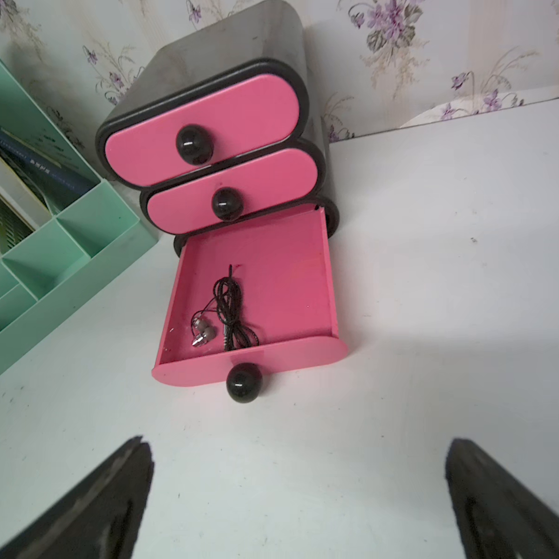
| width (the knob seen at (194, 140)) | 2.9 centimetres |
| depth reading for the bottom drawer seen at (276, 251) | 36.5 centimetres |
| less depth (the pink drawer seen at (278, 177) vs the knob seen at (194, 140)) | the knob |
